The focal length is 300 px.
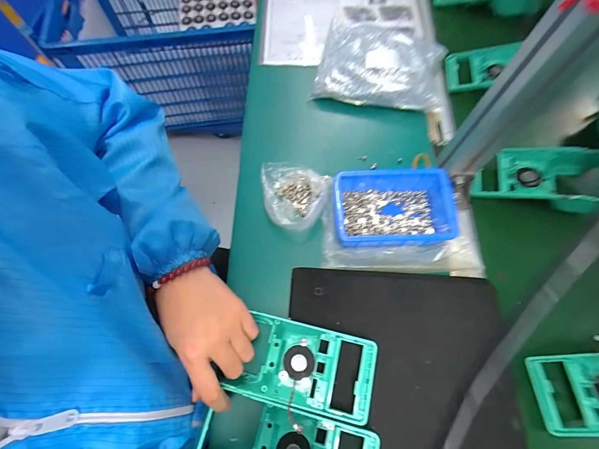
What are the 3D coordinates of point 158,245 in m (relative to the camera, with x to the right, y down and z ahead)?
(-0.134, 0.020, 0.284)

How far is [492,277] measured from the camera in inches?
15.89

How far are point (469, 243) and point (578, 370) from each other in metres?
0.180

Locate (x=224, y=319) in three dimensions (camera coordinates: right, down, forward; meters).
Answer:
(-0.075, 0.094, 0.296)

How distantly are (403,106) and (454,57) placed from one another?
167mm

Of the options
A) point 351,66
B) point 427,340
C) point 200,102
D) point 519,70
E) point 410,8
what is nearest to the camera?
point 519,70

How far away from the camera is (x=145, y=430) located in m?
0.241

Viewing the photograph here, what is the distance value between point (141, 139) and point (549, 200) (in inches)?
21.20

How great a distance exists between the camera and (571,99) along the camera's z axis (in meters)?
0.513

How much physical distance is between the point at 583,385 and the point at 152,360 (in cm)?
46.9

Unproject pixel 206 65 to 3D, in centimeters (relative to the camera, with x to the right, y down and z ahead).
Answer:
(-29.4, -50.3, 94.6)

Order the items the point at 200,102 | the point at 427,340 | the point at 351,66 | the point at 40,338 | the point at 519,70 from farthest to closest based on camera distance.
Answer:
the point at 200,102
the point at 351,66
the point at 427,340
the point at 519,70
the point at 40,338

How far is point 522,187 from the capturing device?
1.428ft

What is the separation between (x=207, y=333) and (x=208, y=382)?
46 millimetres

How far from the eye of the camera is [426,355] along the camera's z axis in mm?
339

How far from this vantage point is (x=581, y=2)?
22.0cm

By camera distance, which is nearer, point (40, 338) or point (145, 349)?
point (40, 338)

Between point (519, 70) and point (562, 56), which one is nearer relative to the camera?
point (562, 56)

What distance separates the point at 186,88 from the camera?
3.320 ft

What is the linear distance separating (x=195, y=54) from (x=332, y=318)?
0.913 metres

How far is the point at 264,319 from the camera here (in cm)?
37.3

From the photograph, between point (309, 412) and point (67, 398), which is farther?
point (309, 412)

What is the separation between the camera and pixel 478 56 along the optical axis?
1.703ft
